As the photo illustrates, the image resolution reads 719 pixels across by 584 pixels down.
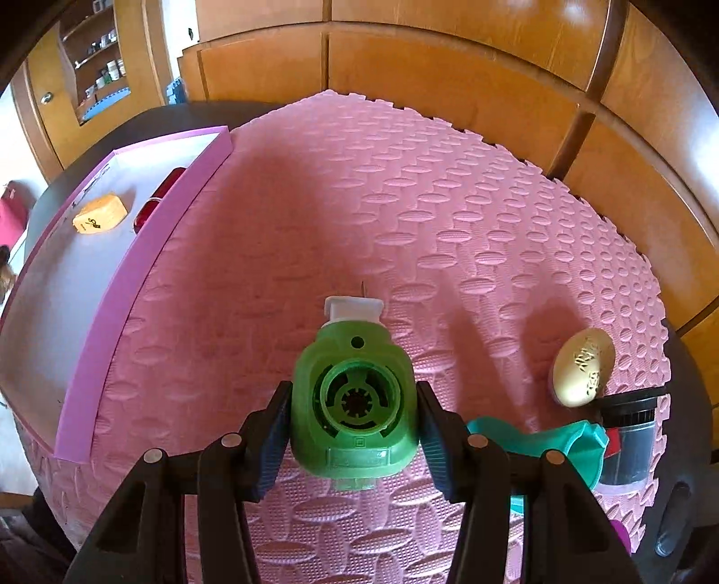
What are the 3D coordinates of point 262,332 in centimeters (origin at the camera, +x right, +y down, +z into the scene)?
(-4.9, 1.0, 14.3)

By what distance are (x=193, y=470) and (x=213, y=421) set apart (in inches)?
2.29

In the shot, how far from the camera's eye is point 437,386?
13.6 cm

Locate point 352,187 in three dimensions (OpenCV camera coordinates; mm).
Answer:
(-1, -102, 206)

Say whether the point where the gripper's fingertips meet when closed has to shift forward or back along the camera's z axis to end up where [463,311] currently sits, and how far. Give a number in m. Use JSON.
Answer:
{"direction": "forward", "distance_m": 0.029}

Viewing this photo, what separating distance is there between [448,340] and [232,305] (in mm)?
125

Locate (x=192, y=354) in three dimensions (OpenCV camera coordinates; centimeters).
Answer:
(-8.9, 2.2, 13.3)

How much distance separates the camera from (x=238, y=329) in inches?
5.64

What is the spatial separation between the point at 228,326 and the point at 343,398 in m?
0.085

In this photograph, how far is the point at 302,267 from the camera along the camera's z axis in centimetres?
16.5

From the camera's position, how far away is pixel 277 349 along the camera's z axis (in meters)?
0.140

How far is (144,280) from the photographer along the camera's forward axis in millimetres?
149

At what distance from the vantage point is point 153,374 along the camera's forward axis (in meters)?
0.125

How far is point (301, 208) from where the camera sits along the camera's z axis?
190 millimetres

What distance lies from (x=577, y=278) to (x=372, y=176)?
0.658 ft

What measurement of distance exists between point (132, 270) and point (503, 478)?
208 millimetres

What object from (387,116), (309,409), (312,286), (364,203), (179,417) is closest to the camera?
(309,409)

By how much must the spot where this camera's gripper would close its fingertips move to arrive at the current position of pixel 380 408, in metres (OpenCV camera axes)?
(0.008, -0.004, -0.037)

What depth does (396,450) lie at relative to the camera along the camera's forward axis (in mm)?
86

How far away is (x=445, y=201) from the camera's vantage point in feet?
0.676

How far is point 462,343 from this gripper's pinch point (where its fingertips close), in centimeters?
6.6

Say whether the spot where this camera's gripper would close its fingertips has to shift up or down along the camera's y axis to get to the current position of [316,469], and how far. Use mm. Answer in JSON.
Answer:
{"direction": "down", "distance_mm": 19}

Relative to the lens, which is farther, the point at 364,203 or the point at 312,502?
the point at 364,203

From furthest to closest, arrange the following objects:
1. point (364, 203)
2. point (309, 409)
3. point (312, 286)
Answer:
point (364, 203), point (312, 286), point (309, 409)

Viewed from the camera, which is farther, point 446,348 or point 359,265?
point 359,265

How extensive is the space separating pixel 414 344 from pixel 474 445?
0.260 feet

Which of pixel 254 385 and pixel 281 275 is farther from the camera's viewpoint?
pixel 281 275
